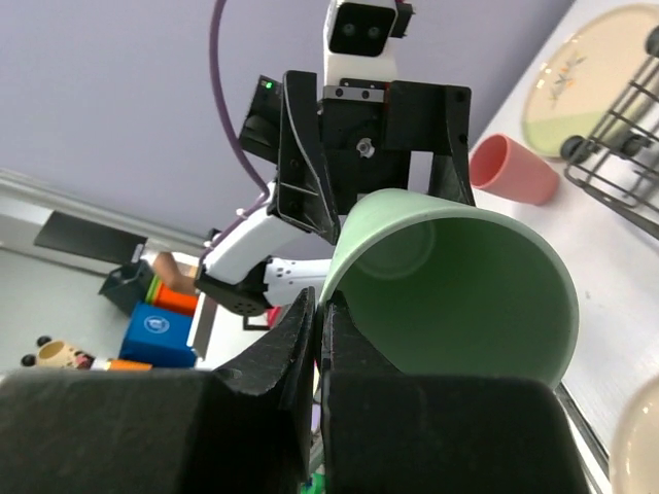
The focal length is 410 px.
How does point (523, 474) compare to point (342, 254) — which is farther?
point (342, 254)

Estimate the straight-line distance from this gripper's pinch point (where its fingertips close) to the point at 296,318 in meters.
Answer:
0.04

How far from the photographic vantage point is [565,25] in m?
0.64

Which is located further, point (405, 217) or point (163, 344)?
point (163, 344)

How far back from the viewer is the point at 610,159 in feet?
1.62

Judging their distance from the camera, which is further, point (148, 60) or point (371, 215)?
point (148, 60)

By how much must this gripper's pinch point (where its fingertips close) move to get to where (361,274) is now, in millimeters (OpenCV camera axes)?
(20, -1, 96)

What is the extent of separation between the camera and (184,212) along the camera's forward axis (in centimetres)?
83.2

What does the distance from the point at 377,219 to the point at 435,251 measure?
0.335 feet

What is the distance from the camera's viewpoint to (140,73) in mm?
675

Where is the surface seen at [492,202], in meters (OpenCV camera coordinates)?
(0.258, -0.071, 0.672)

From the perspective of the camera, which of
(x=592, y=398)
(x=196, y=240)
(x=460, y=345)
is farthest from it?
(x=196, y=240)

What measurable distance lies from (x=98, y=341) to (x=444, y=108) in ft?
12.58

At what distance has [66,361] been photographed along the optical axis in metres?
2.79

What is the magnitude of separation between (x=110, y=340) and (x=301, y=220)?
12.346 ft

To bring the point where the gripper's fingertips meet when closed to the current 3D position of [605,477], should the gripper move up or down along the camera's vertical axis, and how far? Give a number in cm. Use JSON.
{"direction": "down", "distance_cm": 20.8}

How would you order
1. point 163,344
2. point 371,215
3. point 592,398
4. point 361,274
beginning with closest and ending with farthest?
point 371,215 < point 361,274 < point 592,398 < point 163,344

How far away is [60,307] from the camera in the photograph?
11.297 feet

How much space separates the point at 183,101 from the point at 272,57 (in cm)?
17.4

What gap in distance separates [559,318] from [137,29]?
733 millimetres

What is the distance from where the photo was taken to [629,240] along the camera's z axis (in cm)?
44.1

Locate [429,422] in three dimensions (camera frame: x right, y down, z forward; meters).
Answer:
(0.007, 0.014, 0.031)

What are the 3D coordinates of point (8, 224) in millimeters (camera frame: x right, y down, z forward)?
(-2824, -172, 3437)

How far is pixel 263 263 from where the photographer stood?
0.61 meters

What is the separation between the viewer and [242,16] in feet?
2.10

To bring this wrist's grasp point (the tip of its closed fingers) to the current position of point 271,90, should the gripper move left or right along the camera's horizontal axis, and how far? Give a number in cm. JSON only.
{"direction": "left", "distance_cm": 5.2}

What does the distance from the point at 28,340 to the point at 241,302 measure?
140.39 inches
